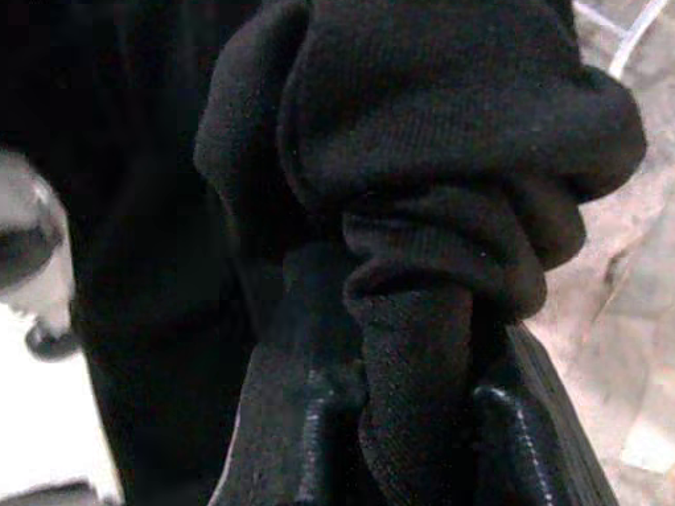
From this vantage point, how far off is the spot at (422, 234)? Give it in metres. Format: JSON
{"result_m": 0.056}

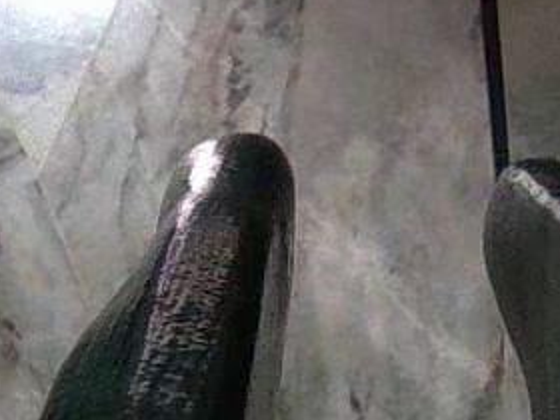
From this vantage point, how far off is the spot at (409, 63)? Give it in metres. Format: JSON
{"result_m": 1.095}

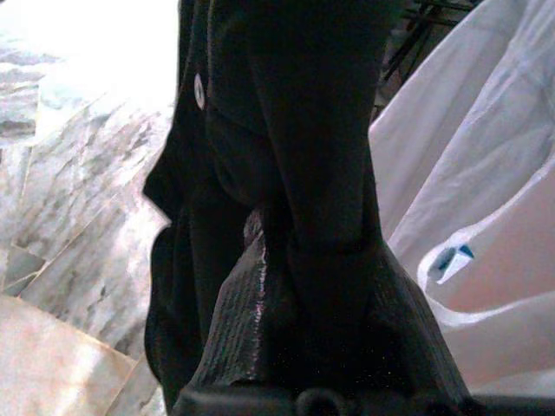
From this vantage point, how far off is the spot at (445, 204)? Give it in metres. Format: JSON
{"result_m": 0.282}

